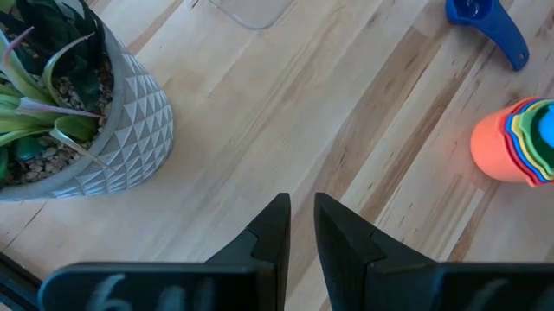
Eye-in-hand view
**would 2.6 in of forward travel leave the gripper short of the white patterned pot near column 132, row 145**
yes

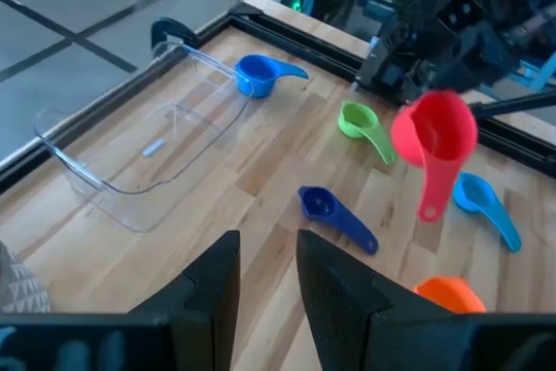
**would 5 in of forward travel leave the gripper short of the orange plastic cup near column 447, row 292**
yes

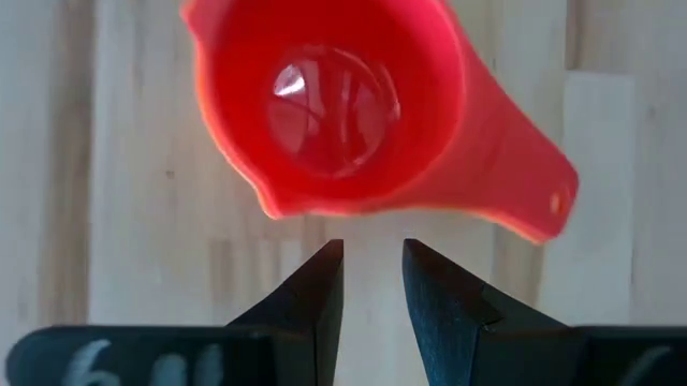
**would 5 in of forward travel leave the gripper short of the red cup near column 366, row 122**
no

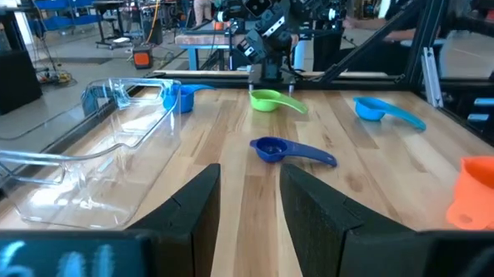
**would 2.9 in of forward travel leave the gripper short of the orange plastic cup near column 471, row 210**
yes

